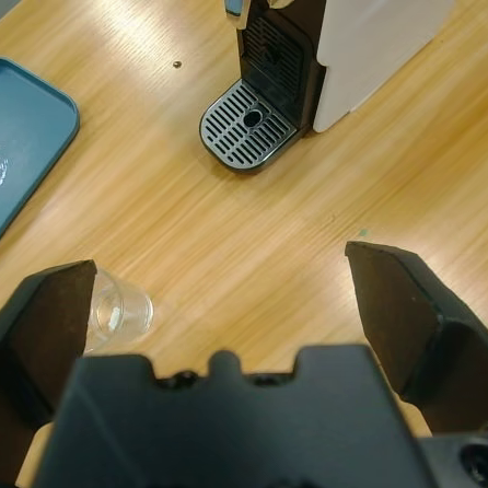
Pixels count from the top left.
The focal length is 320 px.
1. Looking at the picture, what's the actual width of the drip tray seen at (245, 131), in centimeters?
Looks like 8.4 cm.
